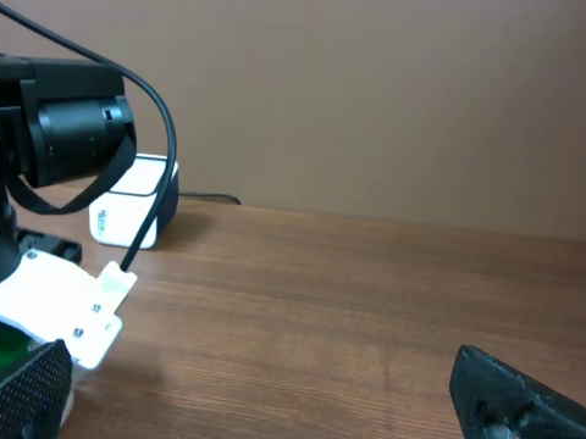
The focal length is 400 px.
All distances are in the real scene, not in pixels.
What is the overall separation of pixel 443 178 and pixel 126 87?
496 millimetres

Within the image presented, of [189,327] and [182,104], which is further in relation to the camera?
[182,104]

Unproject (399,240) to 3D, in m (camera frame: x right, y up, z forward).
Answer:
(0.150, -0.030, 0.576)

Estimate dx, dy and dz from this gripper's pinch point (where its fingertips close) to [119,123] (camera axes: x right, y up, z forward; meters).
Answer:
(-0.094, 0.090, 0.128)

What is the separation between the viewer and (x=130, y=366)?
32.0cm

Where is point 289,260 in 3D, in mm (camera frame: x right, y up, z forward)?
(-5, -51, 502)

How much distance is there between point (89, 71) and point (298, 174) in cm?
42.5

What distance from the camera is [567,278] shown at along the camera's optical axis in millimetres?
525

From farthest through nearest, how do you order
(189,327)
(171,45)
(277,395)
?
(171,45)
(189,327)
(277,395)

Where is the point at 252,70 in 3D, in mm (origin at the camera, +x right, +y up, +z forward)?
(-59, 211, 555)

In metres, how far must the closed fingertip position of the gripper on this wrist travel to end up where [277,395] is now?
0.242

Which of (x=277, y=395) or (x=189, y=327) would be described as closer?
(x=277, y=395)

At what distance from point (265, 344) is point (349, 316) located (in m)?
0.098

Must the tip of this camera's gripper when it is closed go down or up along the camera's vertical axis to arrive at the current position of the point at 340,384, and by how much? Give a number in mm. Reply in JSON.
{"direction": "down", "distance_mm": 102}

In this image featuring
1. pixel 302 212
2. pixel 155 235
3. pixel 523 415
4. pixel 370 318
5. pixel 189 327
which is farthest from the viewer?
pixel 302 212

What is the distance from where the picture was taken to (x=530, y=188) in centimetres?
60.2

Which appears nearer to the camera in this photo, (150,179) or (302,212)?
(150,179)

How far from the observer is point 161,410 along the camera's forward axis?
0.287 m

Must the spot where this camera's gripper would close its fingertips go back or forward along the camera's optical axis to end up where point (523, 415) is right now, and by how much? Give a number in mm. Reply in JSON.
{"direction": "back", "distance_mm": 21}

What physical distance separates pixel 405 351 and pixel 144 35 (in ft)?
1.720

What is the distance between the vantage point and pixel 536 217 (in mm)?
621

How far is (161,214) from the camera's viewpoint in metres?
0.492

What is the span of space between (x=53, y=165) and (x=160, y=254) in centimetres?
29.4

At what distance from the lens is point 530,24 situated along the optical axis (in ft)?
1.679

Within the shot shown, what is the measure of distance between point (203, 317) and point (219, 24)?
39.2 cm

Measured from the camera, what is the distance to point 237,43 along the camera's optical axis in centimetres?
54.1

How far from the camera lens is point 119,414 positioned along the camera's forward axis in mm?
279
